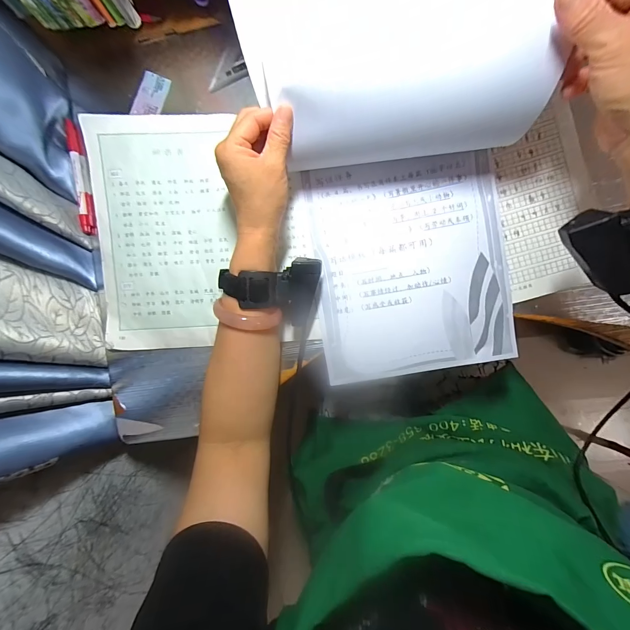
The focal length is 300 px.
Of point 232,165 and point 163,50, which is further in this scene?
point 163,50

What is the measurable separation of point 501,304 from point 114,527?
543mm

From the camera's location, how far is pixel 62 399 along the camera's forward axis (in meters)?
0.304

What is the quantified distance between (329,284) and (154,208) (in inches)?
8.55

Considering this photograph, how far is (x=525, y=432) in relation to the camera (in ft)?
1.324

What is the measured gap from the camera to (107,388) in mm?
367

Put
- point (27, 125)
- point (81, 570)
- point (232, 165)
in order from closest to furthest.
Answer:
point (232, 165) < point (27, 125) < point (81, 570)

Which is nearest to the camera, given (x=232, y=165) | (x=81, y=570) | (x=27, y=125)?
(x=232, y=165)

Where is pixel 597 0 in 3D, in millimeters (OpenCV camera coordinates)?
(172, -192, 180)

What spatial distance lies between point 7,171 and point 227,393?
0.293m

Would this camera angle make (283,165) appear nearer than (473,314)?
Yes

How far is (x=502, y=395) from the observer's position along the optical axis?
0.431 metres

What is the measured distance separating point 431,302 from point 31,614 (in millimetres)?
496

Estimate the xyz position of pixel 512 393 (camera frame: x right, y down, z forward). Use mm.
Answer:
(292, 116, 437)

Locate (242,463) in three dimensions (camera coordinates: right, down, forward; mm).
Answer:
(-67, 137, 272)

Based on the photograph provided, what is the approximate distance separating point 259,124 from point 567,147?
12.47 inches

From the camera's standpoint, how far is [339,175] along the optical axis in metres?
0.339

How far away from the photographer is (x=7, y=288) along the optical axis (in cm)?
26.7

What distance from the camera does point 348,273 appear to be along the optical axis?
0.339m

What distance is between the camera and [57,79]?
0.365 meters

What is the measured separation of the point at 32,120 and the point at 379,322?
0.418 metres

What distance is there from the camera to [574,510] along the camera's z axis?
319 millimetres
